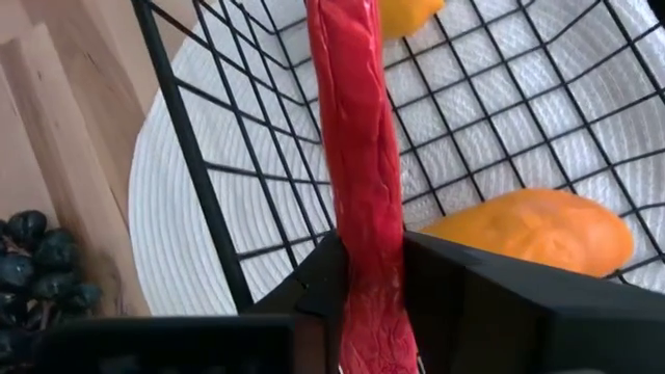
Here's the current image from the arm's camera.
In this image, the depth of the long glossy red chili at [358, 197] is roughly 8.5 centimetres.
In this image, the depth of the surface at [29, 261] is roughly 19.6 centimetres.
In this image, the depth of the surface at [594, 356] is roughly 3.7 centimetres.
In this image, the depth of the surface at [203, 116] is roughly 22.9 centimetres.
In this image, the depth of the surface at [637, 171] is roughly 19.5 centimetres.
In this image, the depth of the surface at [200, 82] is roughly 23.3 centimetres.
